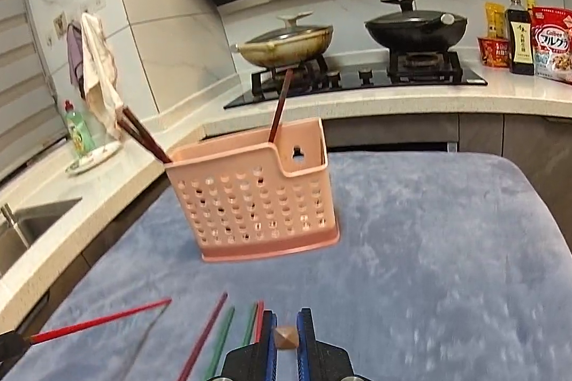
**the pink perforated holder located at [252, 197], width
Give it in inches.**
7.1 inches

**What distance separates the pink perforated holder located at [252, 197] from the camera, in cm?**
37.4 centimeters

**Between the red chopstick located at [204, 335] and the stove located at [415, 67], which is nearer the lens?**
the red chopstick

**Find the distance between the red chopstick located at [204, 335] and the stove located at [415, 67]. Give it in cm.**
95.1 centimeters

